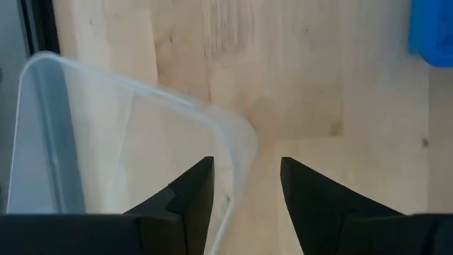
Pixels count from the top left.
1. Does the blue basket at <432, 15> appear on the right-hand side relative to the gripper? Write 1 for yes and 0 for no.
1
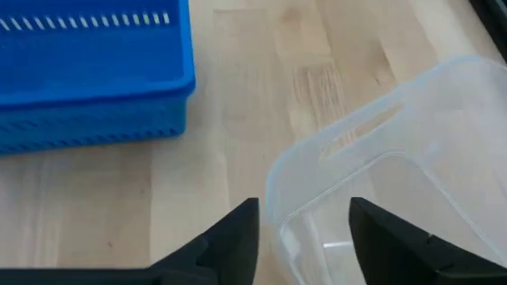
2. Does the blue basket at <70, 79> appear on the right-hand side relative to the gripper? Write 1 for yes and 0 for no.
0
